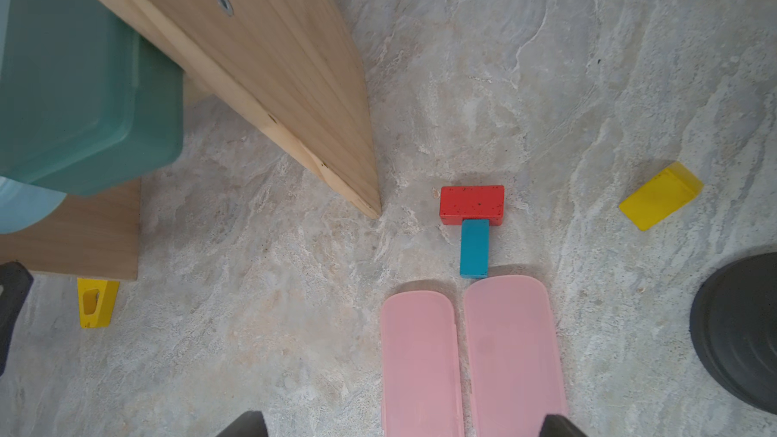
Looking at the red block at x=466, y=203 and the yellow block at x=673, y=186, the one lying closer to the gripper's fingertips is the red block.
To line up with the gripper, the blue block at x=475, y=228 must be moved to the left in this image.
